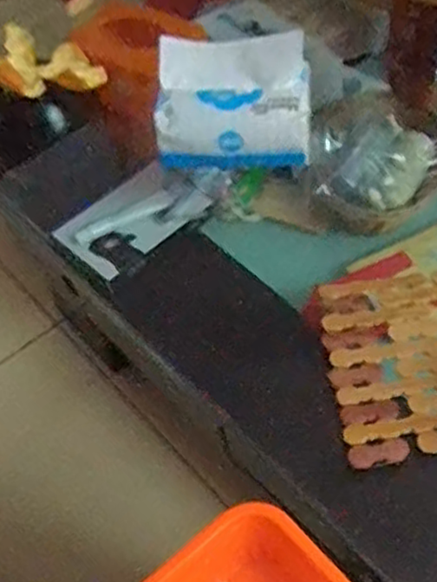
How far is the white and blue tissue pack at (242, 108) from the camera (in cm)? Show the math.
Endpoints: (154, 108), (311, 108)
Physical span ≈ 14.9 cm
Span in pixels = 311 − 154 = 157 px
Focal length ≈ 690 px
Distance from the camera = focal length × physical span ÷ span in pixels = 690 × 14.9 ÷ 157 = 65.5 cm
